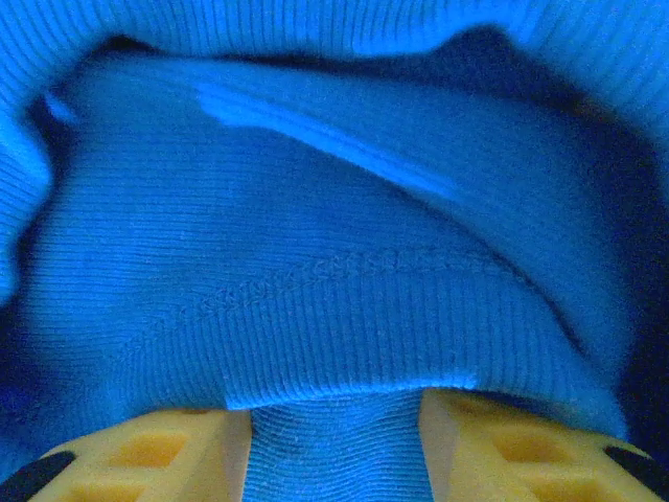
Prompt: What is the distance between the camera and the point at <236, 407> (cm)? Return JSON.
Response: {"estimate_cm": 7.2}

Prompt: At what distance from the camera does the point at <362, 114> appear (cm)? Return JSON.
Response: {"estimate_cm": 6.5}

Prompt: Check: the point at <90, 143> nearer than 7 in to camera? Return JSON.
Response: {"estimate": true}

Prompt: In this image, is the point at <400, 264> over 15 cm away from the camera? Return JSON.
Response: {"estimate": false}

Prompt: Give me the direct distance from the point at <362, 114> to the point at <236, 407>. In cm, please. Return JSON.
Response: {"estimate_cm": 5.4}

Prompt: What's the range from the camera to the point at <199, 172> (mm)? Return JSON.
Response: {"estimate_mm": 75}

